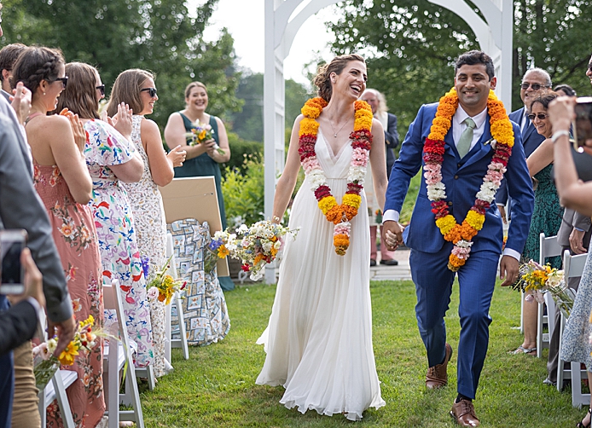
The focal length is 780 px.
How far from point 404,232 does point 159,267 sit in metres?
1.90

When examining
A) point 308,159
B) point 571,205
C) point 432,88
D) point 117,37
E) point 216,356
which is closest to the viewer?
point 571,205

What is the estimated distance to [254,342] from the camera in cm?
668

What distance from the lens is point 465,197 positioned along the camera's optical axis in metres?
4.64

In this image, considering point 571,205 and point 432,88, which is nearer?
point 571,205

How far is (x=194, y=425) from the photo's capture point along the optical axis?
4675 mm

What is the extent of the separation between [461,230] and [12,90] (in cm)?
259

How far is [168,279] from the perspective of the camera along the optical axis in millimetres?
5128

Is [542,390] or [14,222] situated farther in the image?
[542,390]

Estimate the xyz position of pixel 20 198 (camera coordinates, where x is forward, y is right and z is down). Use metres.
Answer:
(2.58, -0.90, -0.05)

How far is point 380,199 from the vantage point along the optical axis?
4.99m

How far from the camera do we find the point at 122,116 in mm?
5045

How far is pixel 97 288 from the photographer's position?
4.17 metres

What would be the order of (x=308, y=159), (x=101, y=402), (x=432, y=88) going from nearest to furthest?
(x=101, y=402), (x=308, y=159), (x=432, y=88)

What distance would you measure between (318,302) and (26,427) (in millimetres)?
2216

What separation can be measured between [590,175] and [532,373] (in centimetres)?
280

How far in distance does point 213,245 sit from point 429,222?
214 centimetres

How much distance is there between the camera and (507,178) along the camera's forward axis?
15.6 ft

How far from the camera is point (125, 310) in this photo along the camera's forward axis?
506 cm

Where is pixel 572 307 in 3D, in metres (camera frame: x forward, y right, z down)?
(4.22, 1.51, 0.51)

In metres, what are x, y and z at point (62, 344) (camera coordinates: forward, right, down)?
(3.04, -0.90, 0.50)

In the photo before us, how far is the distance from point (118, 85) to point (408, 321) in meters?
3.47
